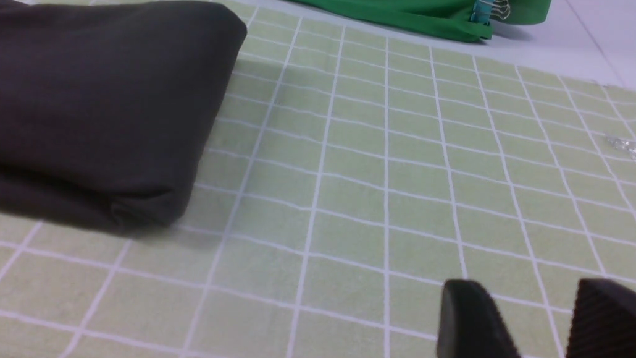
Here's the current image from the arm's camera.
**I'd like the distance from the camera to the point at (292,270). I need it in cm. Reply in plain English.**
Its depth is about 31.5 cm.

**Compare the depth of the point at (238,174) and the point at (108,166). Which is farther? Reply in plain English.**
It's the point at (238,174).

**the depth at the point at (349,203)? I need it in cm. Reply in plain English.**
About 37.2 cm.

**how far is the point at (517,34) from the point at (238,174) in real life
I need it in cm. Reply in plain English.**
The distance is about 48.7 cm.

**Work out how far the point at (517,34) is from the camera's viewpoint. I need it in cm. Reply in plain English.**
I'd estimate 70.7 cm.

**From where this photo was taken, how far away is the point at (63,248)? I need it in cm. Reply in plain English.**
Looks like 29.8 cm.

